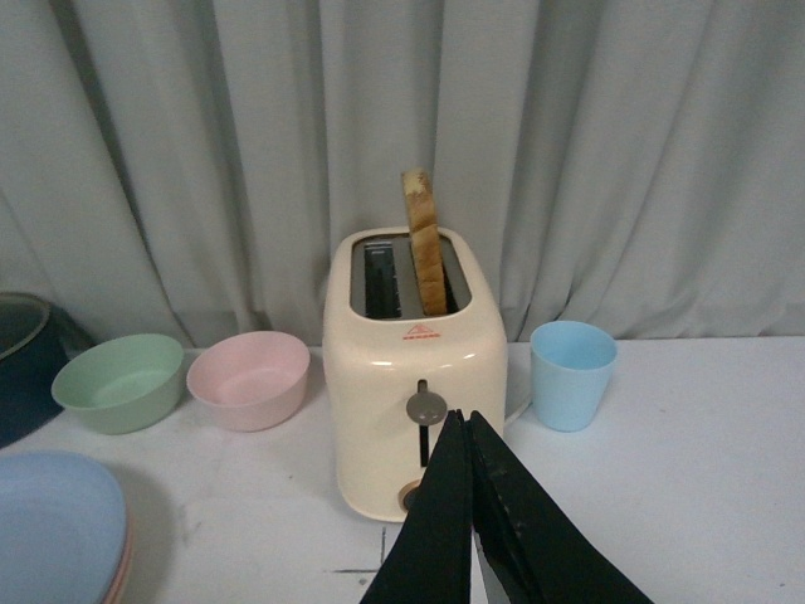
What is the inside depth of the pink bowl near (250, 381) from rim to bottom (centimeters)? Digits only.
4.4
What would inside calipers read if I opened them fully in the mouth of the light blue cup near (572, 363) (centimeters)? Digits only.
7.2
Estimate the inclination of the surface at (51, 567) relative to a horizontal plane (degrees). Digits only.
5
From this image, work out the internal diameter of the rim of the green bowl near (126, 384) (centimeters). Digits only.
10.7
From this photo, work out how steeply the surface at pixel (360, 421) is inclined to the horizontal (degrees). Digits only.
86
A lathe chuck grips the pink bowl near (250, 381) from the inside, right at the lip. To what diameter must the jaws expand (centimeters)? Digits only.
10.8
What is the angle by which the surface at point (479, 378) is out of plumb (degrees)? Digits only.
9
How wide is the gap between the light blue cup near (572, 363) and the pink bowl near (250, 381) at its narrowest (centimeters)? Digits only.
21.1
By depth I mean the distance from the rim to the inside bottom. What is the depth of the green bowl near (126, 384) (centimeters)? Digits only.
4.4
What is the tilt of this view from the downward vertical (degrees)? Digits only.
59
